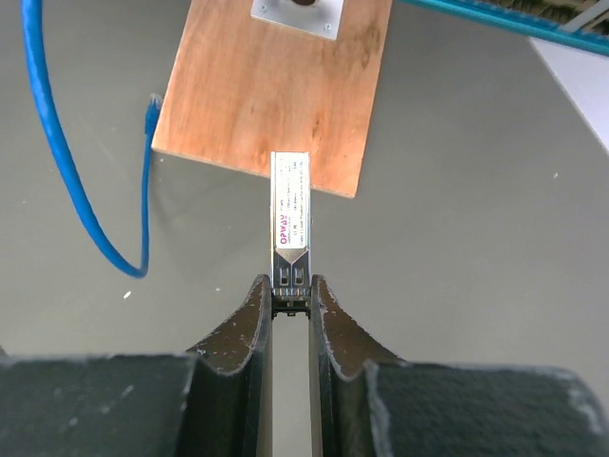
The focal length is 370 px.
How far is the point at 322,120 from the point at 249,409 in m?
0.389

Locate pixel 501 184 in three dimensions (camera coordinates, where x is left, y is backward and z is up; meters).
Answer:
(-0.243, -0.455, 0.058)

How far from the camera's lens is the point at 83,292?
0.367 m

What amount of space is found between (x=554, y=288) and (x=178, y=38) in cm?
53.0

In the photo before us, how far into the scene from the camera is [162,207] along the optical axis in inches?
15.21

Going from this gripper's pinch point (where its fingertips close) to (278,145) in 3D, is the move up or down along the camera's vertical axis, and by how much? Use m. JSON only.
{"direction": "up", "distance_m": 0.114}

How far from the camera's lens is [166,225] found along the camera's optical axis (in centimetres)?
38.5

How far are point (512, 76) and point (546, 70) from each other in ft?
0.174

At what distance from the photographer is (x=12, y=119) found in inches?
14.58

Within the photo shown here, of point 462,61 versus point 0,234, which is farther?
point 462,61

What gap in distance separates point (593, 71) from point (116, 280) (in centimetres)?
59.8

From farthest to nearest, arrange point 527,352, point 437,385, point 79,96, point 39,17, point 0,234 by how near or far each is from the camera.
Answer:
point 527,352, point 79,96, point 0,234, point 39,17, point 437,385

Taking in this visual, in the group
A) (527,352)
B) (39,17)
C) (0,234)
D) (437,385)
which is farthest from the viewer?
(527,352)

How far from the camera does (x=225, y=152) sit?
1.287ft

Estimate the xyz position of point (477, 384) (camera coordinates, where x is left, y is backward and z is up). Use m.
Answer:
(-0.015, -0.033, -0.014)

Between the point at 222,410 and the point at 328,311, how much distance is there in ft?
0.202

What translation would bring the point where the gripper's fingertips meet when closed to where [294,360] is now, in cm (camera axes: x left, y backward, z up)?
(0.7, -24.6, -11.6)

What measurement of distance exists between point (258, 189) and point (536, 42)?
1.350 ft

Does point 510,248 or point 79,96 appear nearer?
point 79,96

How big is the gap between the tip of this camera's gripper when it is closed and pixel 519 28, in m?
0.150

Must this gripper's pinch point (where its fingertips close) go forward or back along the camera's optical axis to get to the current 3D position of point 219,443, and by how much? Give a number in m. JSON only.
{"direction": "back", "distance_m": 0.097}

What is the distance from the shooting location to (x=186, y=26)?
400 mm

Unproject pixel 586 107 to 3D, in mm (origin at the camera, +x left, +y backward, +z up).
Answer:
(-366, -477, 161)

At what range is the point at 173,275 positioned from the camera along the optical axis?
1.255 ft

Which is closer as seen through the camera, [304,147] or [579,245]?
[304,147]

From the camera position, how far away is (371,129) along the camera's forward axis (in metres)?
0.431

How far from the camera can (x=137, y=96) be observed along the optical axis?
392mm
